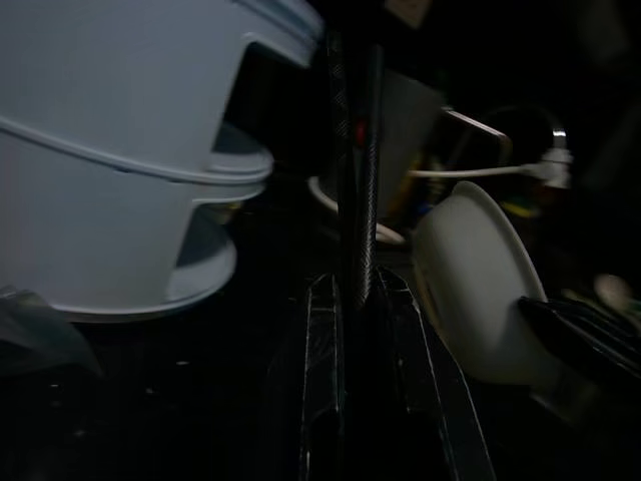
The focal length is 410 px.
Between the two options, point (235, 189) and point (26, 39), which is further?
point (235, 189)

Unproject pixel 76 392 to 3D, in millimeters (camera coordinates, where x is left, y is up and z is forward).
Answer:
(133, -85, 218)

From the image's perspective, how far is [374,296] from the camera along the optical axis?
9.1 centimetres

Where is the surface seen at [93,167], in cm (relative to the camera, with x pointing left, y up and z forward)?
(12.0, 3.5, 21.2)

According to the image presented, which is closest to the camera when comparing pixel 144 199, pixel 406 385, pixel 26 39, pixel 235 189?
pixel 406 385

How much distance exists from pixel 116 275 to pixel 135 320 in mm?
42

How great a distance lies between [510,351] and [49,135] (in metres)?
0.265

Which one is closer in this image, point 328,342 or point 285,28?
point 328,342

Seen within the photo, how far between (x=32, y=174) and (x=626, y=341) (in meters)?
0.312

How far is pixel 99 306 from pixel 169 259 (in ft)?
0.163

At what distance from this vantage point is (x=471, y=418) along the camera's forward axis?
6.2 cm

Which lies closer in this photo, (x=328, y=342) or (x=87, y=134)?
(x=328, y=342)

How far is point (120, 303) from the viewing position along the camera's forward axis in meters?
0.259

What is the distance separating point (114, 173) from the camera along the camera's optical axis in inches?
8.58

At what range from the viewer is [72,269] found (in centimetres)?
23.2

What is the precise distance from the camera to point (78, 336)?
0.238 m

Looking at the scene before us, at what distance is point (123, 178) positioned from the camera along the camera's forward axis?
0.221 meters

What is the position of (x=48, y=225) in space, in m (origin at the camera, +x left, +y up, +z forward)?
(0.147, 0.005, 0.217)

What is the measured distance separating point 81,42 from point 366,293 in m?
0.187

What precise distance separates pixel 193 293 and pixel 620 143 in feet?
3.333

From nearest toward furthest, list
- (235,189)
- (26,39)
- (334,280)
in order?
1. (334,280)
2. (26,39)
3. (235,189)

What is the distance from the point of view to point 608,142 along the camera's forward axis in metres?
0.929

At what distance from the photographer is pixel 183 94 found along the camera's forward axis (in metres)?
0.220
